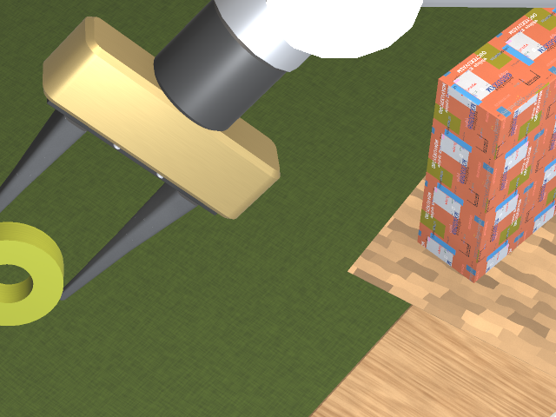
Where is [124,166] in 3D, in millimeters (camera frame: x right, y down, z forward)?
(-216, -59, 2440)

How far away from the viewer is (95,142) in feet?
8.103

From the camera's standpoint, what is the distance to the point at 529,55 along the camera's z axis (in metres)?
1.359

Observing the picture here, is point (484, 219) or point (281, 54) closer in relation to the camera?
point (281, 54)

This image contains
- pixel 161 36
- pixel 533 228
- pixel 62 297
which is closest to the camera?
pixel 62 297

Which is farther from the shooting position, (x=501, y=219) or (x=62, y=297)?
(x=501, y=219)

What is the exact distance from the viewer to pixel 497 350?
55.70 inches

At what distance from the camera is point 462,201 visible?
1.406 m

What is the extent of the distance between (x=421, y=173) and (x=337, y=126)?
14.7 centimetres

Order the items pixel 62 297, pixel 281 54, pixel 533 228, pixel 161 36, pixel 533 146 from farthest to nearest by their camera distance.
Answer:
pixel 161 36, pixel 533 228, pixel 533 146, pixel 62 297, pixel 281 54

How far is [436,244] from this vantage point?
1.468 m

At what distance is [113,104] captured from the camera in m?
1.013

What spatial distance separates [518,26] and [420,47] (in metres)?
1.238

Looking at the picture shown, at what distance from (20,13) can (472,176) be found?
140.6cm

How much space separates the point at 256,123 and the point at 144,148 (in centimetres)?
147.0

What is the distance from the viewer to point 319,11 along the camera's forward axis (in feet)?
3.155

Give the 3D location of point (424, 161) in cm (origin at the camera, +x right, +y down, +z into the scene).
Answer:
(20.8, -6.7, 246.0)

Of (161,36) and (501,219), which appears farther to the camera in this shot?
(161,36)

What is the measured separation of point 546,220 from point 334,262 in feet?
2.778

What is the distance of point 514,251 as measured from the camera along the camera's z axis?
4.870 ft

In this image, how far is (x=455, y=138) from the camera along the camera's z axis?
4.484 feet

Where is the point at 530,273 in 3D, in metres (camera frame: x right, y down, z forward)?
(0.214, 0.055, 1.469)

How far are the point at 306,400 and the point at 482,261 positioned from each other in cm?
77.4
